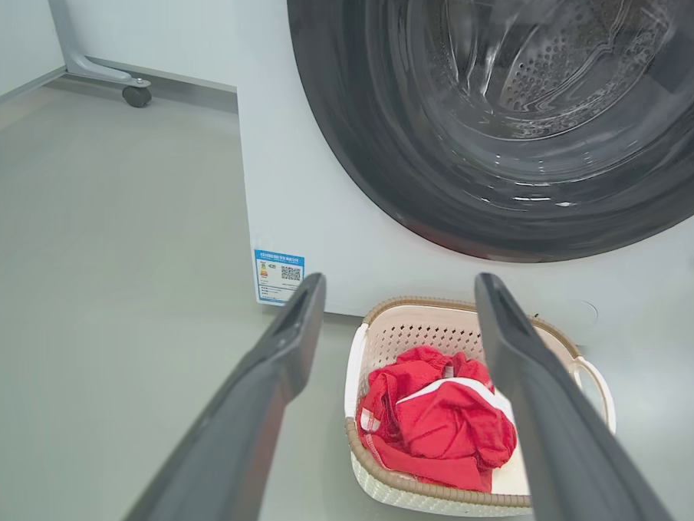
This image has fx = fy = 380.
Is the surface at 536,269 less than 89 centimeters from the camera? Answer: Yes.
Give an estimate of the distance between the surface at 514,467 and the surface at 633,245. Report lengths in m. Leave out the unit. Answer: 0.348
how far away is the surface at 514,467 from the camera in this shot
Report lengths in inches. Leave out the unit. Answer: 18.9
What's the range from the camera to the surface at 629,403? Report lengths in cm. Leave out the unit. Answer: 62.0
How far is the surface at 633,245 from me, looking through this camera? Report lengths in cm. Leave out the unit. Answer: 46.3
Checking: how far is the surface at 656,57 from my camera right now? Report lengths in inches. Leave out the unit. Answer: 13.8
